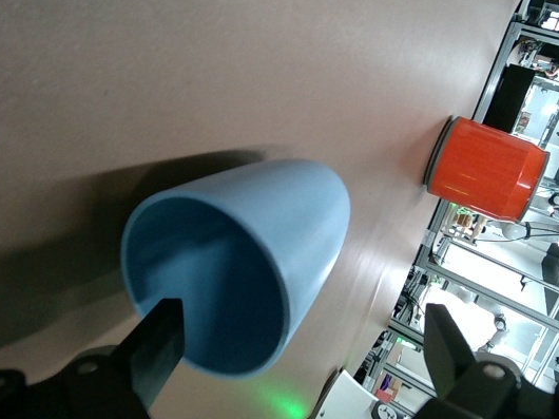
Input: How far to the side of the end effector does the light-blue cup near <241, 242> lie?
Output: 36 millimetres to the left.
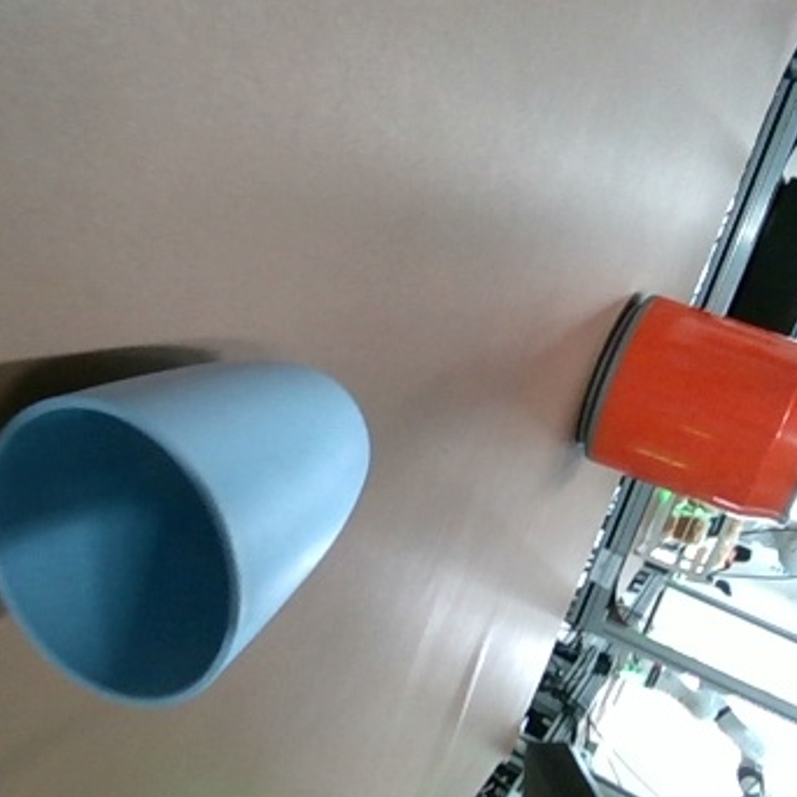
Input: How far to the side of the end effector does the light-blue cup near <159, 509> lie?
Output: 36 millimetres to the left.
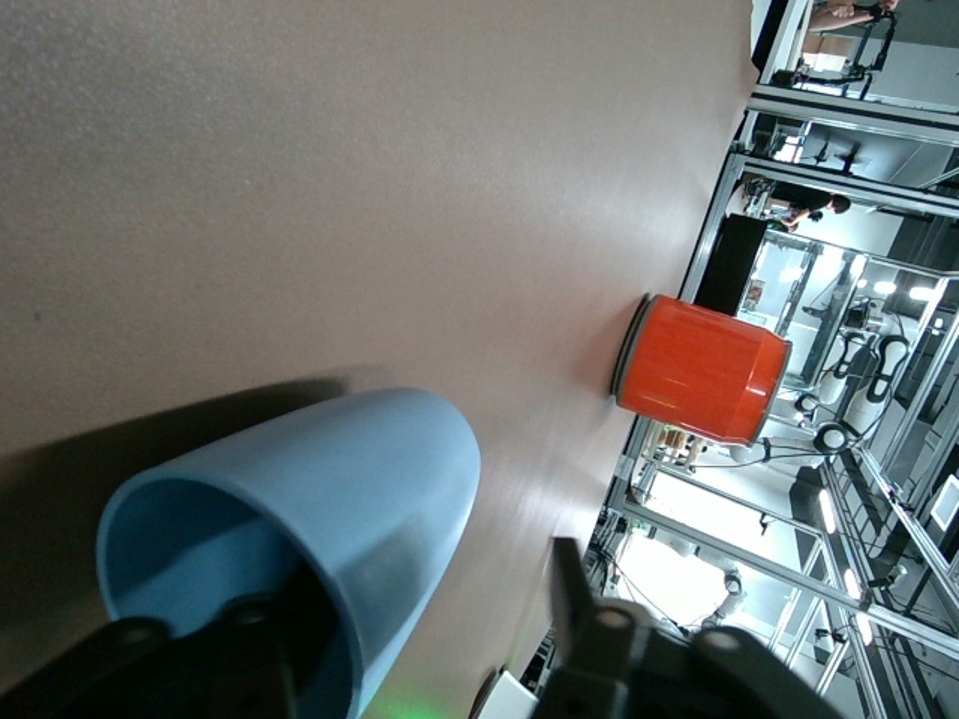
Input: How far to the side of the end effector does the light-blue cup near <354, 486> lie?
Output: 21 millimetres to the left.
